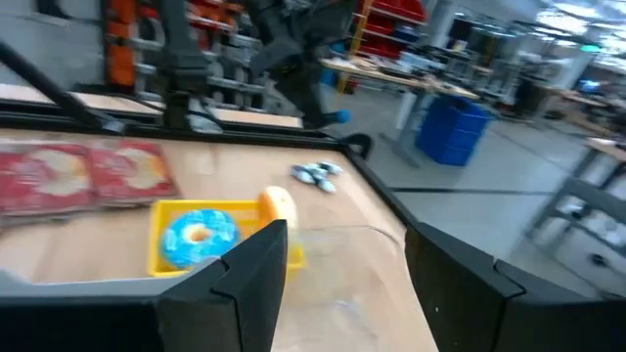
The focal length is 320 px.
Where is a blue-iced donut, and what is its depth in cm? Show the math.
Location: (202, 234)
Opposite edges: (162, 248), (235, 223)
Apparent size = √((235 - 162)² + (248 - 223)²) = 77 px
Physical size ≈ 7.6 cm
Depth = focal length × physical size / apparent size = 320 × 7.6 / 77 = 31.6 cm
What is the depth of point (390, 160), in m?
2.922
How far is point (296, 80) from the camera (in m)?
0.381
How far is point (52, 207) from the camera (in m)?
0.365
